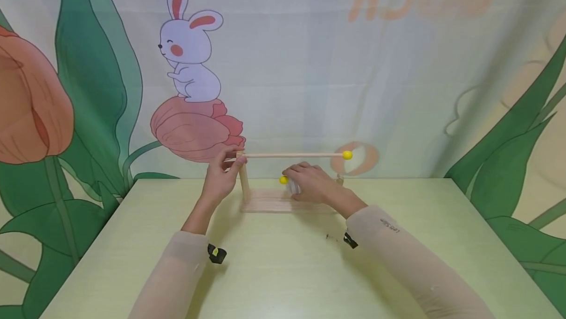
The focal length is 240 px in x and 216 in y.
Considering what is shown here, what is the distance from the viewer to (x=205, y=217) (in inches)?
18.80

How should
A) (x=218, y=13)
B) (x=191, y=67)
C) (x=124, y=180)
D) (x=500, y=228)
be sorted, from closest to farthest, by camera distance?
(x=218, y=13) < (x=191, y=67) < (x=500, y=228) < (x=124, y=180)

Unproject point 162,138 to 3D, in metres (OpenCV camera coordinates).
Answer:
(-0.323, -0.064, 0.654)

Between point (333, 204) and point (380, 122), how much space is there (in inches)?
11.79

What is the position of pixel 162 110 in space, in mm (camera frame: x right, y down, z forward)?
(-293, -132, 593)

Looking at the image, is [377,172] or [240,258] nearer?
[240,258]

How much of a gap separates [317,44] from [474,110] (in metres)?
0.44

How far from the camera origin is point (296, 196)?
57.9 cm

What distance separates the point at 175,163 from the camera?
3.006ft

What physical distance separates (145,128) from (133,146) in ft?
0.32

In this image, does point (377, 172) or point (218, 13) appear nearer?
point (218, 13)

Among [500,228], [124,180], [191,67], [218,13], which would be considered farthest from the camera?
[124,180]

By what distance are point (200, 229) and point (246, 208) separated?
20.5 cm

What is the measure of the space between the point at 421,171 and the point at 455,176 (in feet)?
0.33

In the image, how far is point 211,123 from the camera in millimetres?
625

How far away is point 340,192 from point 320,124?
22.8cm

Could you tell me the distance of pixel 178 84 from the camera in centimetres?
54.8

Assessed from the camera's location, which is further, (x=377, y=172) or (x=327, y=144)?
(x=377, y=172)

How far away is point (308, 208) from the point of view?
663 mm

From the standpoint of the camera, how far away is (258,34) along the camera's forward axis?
47.2cm

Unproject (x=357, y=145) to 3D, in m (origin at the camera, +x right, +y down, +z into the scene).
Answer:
(0.213, -0.046, 0.685)

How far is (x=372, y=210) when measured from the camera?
44.5 cm

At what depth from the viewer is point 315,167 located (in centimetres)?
59.3
